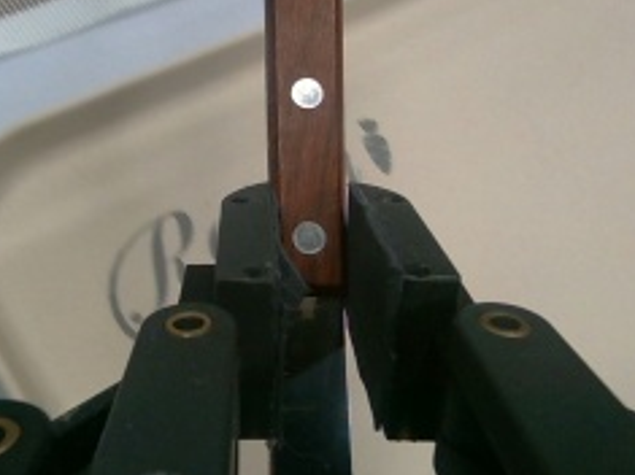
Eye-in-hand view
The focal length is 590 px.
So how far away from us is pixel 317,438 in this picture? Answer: About 9.0 cm
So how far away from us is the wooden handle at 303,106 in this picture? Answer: About 9.8 cm
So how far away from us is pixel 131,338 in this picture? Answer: About 13.8 cm
